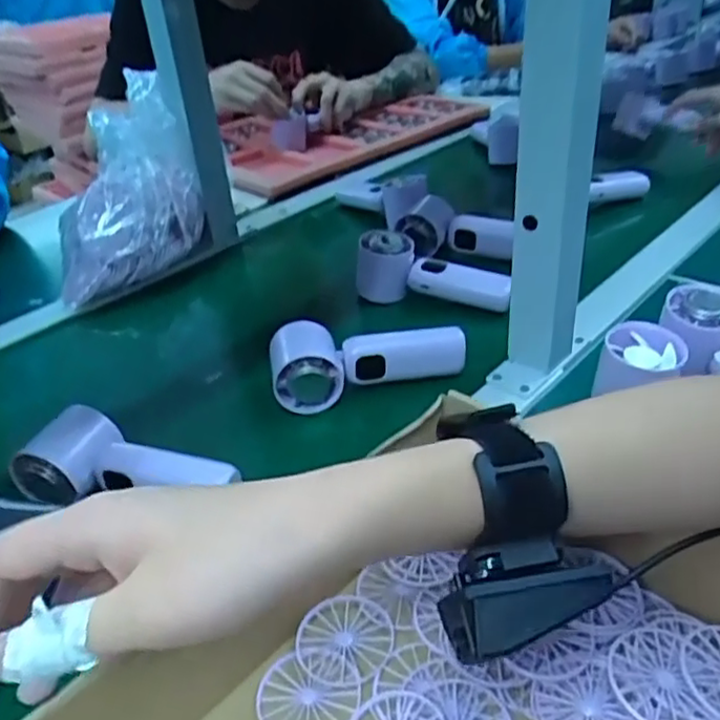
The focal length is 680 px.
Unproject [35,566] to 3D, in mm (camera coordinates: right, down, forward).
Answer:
(-112, 71, 235)

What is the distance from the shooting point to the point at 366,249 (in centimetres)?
63.5

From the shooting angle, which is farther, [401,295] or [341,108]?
[341,108]

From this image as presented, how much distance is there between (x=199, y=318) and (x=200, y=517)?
0.59 meters

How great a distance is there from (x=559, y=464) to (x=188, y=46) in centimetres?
55.0

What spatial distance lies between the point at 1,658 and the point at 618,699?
0.848 ft

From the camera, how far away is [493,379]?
1.760ft

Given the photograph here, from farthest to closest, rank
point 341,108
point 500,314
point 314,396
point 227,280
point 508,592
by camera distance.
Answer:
1. point 341,108
2. point 227,280
3. point 500,314
4. point 314,396
5. point 508,592

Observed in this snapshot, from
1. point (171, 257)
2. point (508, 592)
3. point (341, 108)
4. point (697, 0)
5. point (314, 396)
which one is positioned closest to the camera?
point (508, 592)

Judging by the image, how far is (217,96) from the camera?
38.72 inches

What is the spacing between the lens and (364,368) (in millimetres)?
535

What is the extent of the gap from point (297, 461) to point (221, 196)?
366 mm

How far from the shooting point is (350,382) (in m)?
0.55

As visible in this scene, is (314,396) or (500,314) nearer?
(314,396)

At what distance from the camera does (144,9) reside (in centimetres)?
64.5

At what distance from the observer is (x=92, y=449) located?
456 millimetres

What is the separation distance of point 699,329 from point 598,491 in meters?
0.26

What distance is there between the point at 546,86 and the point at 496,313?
201 millimetres

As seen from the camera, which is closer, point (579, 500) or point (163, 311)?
point (579, 500)

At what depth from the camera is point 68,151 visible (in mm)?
1526

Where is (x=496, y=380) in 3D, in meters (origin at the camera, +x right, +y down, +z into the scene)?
(0.108, 0.016, 0.535)

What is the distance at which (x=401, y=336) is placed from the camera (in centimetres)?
53.4

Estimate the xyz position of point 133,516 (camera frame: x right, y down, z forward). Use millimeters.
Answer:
(-78, 54, 236)
